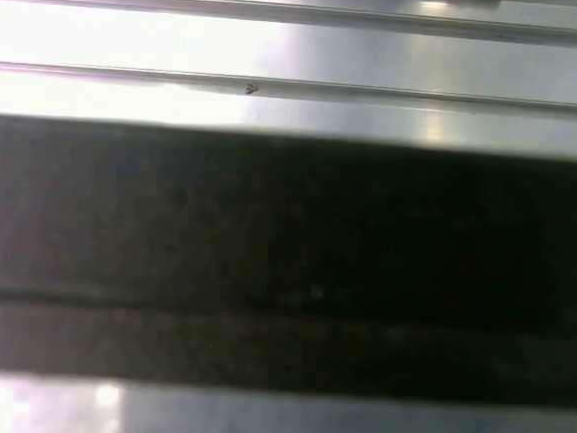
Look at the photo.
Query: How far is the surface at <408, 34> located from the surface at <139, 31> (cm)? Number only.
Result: 13.8
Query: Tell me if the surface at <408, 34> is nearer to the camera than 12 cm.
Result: no
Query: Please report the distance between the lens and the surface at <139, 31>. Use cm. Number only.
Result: 19.8
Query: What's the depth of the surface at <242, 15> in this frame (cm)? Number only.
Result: 20.2
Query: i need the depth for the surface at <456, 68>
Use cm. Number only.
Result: 20.4
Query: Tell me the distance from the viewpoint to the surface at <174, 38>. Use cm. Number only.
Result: 19.9
